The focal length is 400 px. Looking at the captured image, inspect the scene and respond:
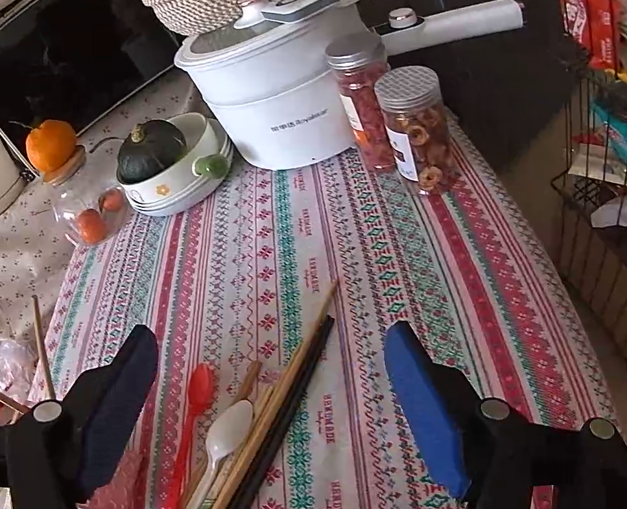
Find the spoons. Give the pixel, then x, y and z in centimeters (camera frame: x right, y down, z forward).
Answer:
(225, 441), at (-6.4, 14.4, 27.7)

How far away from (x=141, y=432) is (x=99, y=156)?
405mm

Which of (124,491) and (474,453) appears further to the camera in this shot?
(124,491)

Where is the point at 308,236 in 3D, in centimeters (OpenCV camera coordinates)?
(-0.5, -1.9, 40.7)

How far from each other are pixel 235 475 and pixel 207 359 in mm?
123

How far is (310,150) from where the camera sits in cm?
44.4

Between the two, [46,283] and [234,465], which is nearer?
[234,465]

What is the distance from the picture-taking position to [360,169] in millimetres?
447

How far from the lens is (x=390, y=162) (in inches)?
16.30

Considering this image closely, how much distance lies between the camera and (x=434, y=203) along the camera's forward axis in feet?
1.237

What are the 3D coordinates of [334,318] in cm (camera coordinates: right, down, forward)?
(1.8, 5.4, 33.5)

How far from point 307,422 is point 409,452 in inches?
3.21

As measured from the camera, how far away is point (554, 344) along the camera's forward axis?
0.800 feet

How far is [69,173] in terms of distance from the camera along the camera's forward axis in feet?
1.559

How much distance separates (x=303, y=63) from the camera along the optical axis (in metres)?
0.361

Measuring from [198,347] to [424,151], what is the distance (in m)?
0.278

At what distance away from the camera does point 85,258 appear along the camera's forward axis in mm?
530

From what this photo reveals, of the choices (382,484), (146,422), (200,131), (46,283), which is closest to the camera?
(382,484)
